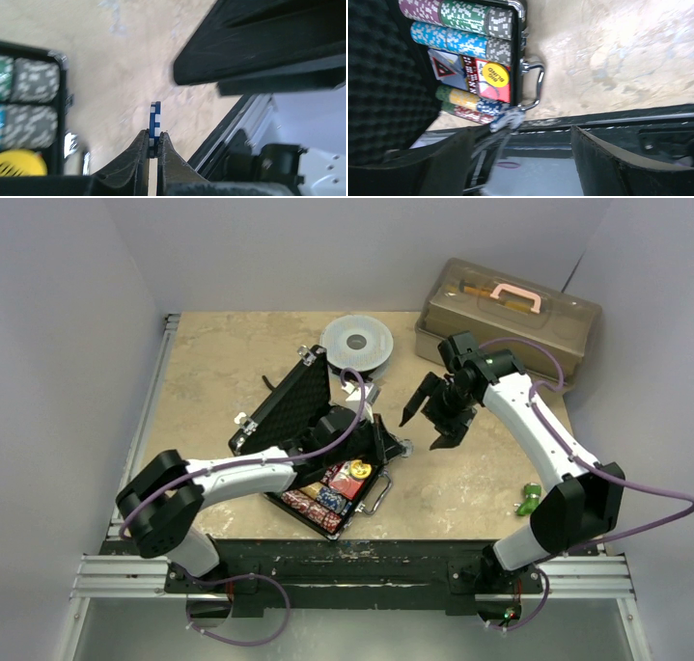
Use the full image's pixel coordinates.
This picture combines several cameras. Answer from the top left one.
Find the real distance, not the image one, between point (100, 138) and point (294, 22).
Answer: approximately 25 cm
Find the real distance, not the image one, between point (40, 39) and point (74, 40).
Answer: approximately 4 cm
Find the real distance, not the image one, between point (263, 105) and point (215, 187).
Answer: approximately 61 cm
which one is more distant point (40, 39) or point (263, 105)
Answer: point (263, 105)
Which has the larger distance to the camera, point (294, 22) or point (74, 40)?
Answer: point (74, 40)
